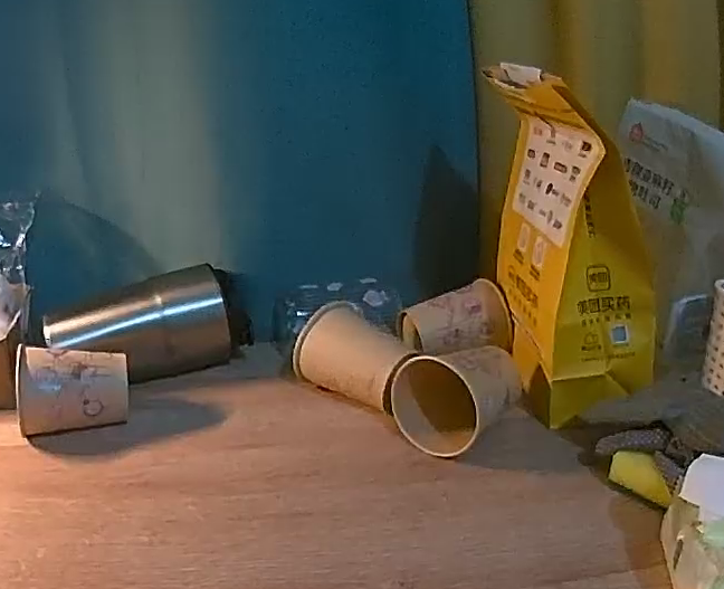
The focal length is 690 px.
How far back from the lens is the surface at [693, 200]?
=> 51.3 cm
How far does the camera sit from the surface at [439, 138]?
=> 64.9 cm
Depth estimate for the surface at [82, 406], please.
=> 47.3 cm
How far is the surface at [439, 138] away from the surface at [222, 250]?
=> 23.2 cm
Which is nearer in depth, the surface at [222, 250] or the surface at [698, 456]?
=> The surface at [698, 456]
